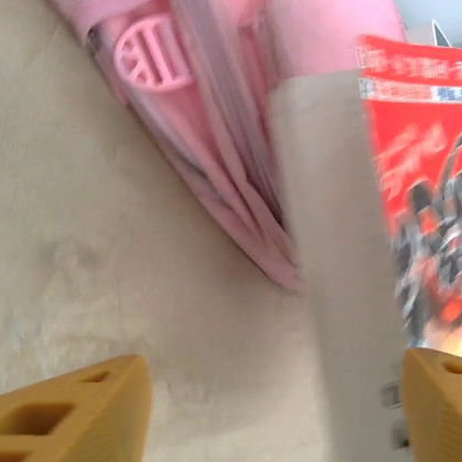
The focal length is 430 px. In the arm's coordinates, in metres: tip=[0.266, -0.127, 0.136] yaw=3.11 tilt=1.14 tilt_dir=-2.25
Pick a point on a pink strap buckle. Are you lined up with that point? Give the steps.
Pink strap buckle: pixel (147, 58)
Where the gripper would land if lowered vertically: (19, 368)
Gap right in the image ~ 0.013 m
Gap up in the image ~ 0.138 m
Image right, in the arm's axes = (cos(yaw), sin(yaw)) = (cos(3.11), sin(3.11)) = (-1.000, 0.032)
Image up, in the arm's axes = (-sin(yaw), cos(yaw)) = (-0.032, -1.000)
Move = gap right * image right + gap up * image up = 0.013 * (-1.000, 0.032) + 0.138 * (-0.032, -1.000) = (-0.017, -0.138) m
Target = tip + move = (0.266, -0.127) + (-0.017, -0.138) = (0.249, -0.265) m
Distance to move = sqrt((-0.017)**2 + (-0.138)**2) = 0.139 m
Lined up (within 0.02 m)? 0.139 >= 0.02, so no
